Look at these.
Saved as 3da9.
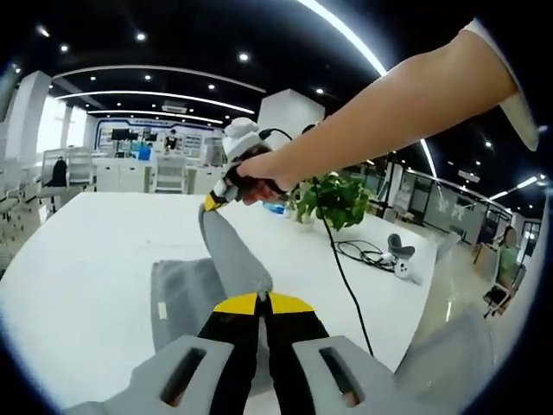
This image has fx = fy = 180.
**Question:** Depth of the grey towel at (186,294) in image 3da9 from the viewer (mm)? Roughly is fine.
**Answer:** 310 millimetres

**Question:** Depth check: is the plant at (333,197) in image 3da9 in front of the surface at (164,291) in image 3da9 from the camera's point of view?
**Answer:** no

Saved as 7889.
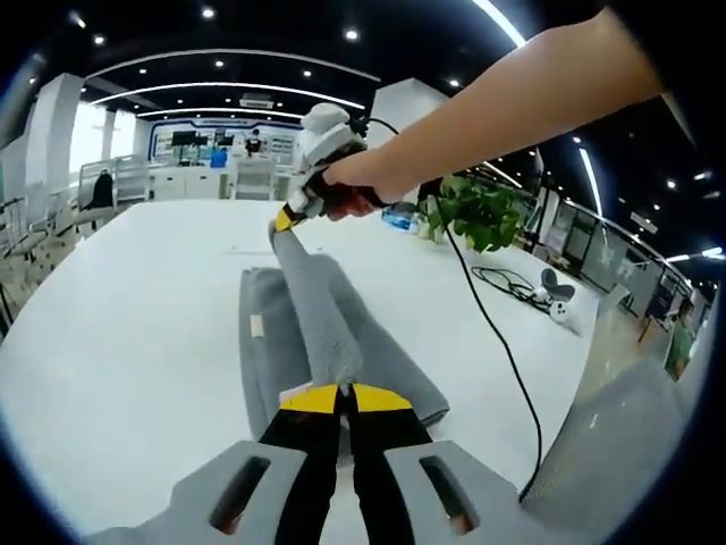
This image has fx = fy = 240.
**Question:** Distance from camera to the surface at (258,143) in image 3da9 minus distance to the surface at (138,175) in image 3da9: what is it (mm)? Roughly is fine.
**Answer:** -1745 millimetres

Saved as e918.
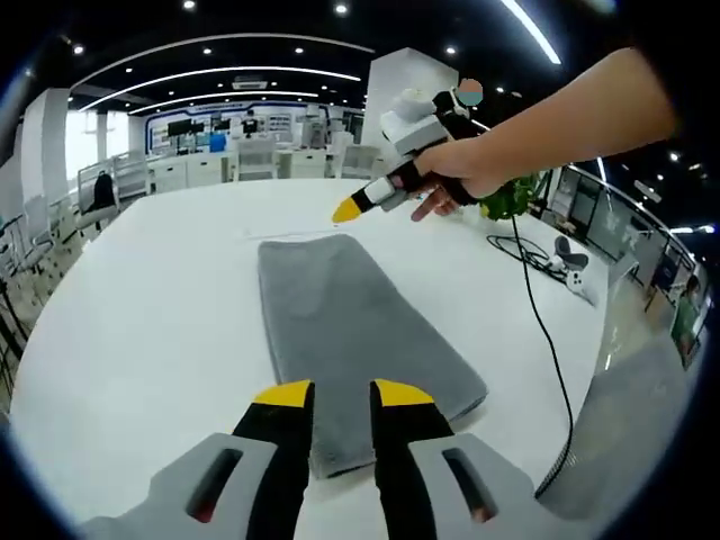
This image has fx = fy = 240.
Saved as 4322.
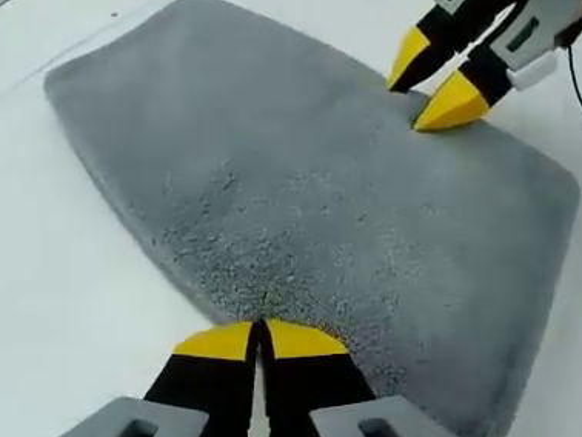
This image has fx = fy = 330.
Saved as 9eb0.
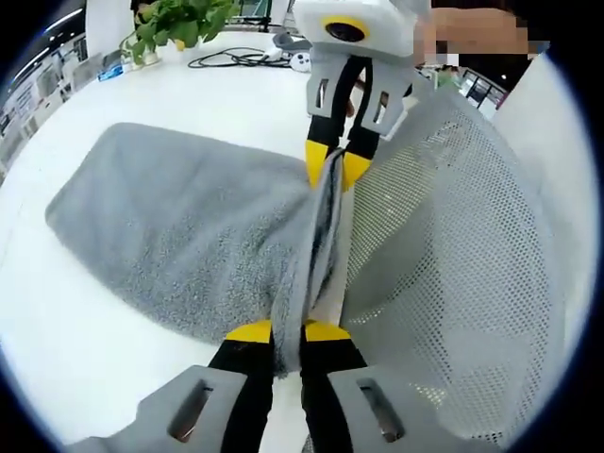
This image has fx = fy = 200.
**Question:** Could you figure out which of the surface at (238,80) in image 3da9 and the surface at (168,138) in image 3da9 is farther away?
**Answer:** the surface at (168,138) in image 3da9

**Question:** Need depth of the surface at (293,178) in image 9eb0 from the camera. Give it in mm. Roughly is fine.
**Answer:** 177 millimetres

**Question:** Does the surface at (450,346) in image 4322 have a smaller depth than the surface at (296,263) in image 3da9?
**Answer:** yes

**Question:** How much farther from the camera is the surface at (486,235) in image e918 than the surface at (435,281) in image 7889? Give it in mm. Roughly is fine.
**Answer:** 126 millimetres

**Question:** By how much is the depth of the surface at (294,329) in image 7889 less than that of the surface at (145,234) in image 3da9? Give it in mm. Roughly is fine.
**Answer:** 183 millimetres

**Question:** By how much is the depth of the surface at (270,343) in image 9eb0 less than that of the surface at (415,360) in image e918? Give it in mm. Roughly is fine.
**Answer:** 140 millimetres

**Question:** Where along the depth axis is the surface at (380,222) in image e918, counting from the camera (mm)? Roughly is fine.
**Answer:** 618 millimetres

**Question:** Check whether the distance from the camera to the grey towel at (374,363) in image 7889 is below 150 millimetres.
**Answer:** no

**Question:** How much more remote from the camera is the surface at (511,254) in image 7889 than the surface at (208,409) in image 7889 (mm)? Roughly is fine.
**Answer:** 1007 millimetres

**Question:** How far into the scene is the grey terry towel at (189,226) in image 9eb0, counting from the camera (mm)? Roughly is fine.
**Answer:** 143 millimetres

